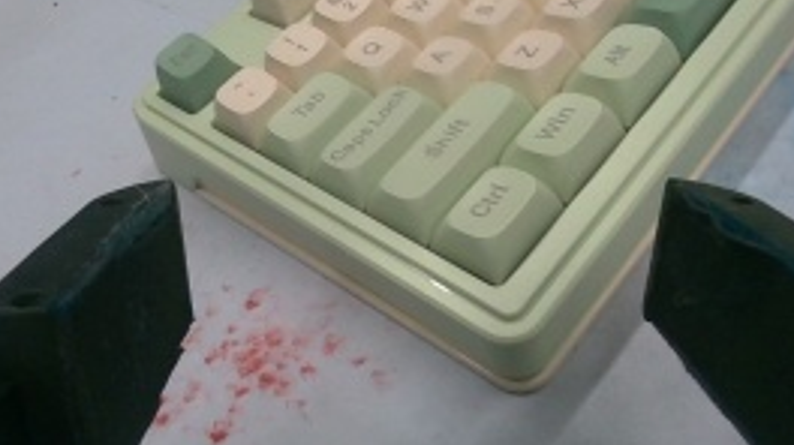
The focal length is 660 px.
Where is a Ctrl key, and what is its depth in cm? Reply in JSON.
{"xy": [491, 199], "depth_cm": 13.0}
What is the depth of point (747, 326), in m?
0.09
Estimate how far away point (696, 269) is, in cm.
9.4
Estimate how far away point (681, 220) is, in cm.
9.7
